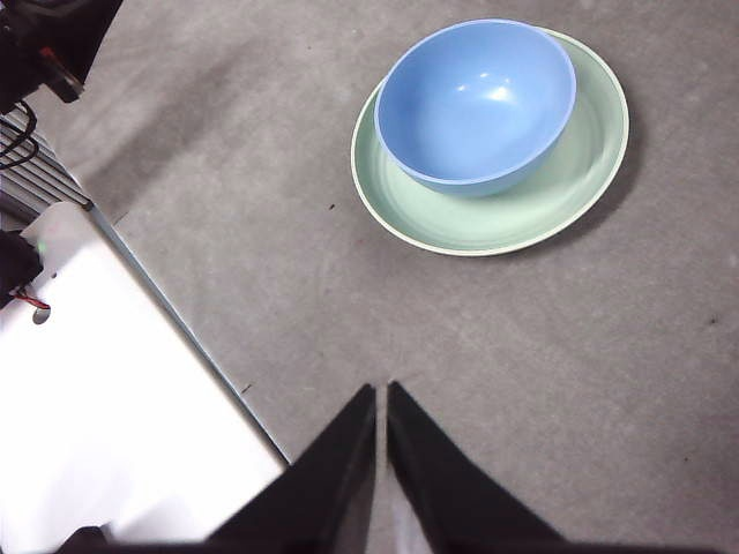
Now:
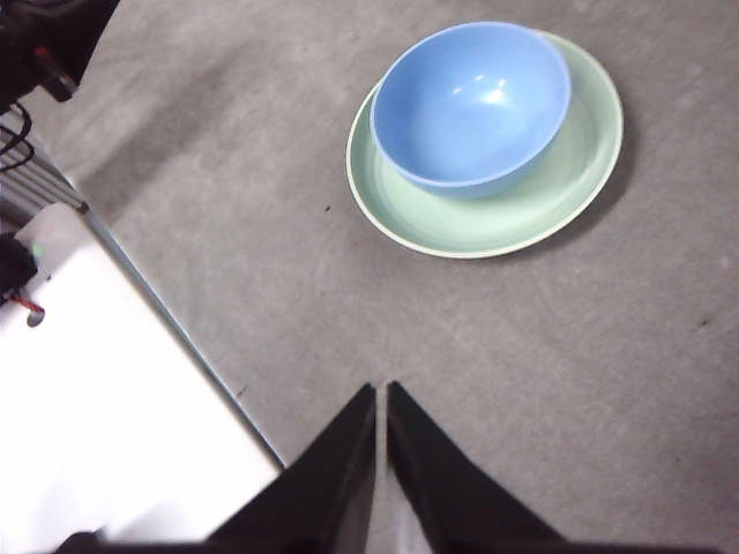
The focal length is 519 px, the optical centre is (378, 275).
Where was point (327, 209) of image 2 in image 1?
[331, 207]
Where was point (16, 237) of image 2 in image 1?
[22, 234]
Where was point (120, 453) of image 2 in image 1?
[124, 450]
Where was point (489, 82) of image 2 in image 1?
[494, 80]
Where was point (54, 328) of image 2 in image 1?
[59, 325]
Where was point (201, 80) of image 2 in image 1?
[206, 78]
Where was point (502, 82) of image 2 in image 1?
[508, 79]
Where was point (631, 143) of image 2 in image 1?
[637, 141]
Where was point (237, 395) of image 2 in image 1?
[242, 392]
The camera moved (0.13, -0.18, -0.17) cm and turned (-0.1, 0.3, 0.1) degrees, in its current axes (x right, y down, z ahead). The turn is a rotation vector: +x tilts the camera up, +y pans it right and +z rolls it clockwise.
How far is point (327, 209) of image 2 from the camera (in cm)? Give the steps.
Same point in image 1: (331, 207)
Lens distortion: small
Corrected for the turn = (331, 207) rotated by (0.1, -0.3, -0.1) degrees = (328, 206)
Parallax in y = 206 - 209 = -3 px, too small to triangulate
Depth ≈ 42.8 cm
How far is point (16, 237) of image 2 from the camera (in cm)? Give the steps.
Same point in image 1: (22, 234)
Lens distortion: small
Corrected for the turn = (22, 234) rotated by (0.1, -0.3, -0.1) degrees = (18, 234)
Parallax in y = 234 - 237 = -3 px, too small to triangulate
Depth ≈ 51.5 cm
